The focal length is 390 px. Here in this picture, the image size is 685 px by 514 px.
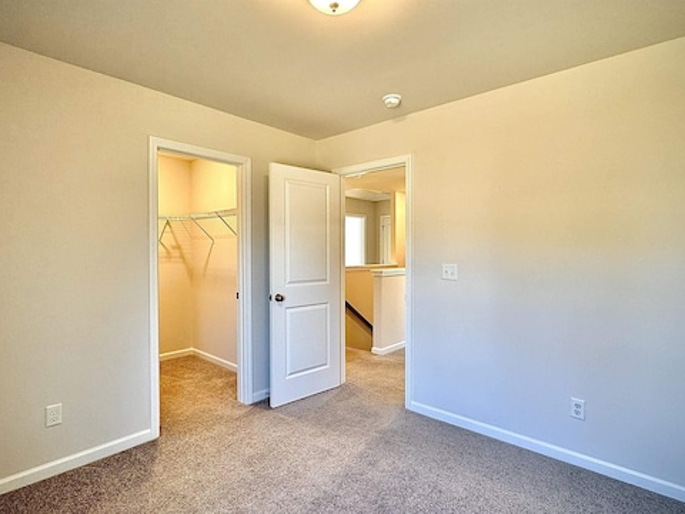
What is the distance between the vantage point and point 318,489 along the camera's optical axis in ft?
6.90

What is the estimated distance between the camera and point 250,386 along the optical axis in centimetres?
327

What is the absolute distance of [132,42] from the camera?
202 cm

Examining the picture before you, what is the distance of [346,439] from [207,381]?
1770mm

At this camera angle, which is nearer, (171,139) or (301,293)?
(171,139)

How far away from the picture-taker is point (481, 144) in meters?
2.76

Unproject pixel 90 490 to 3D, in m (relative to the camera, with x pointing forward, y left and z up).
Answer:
(2.07, 1.36, -1.26)

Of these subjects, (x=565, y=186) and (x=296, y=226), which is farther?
(x=296, y=226)

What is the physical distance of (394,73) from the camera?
94.9 inches

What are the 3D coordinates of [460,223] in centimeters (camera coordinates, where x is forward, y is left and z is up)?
(287, -86, 25)

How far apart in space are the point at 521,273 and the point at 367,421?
5.10 feet

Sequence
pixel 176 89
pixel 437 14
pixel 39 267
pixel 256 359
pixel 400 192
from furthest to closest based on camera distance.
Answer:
pixel 400 192, pixel 256 359, pixel 176 89, pixel 39 267, pixel 437 14

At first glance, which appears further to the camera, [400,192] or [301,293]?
[400,192]

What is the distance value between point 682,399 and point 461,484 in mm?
1236

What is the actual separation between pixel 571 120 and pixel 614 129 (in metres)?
0.24

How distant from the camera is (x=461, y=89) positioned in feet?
8.74

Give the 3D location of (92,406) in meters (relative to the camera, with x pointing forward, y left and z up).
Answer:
(2.37, 1.55, -0.92)

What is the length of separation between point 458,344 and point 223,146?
7.79 ft

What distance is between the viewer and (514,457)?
246 centimetres

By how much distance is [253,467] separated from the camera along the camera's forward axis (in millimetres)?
2302

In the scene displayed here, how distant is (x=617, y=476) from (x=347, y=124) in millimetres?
3060

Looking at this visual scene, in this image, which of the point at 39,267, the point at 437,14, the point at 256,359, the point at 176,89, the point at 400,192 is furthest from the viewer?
the point at 400,192

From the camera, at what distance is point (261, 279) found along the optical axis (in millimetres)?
3371
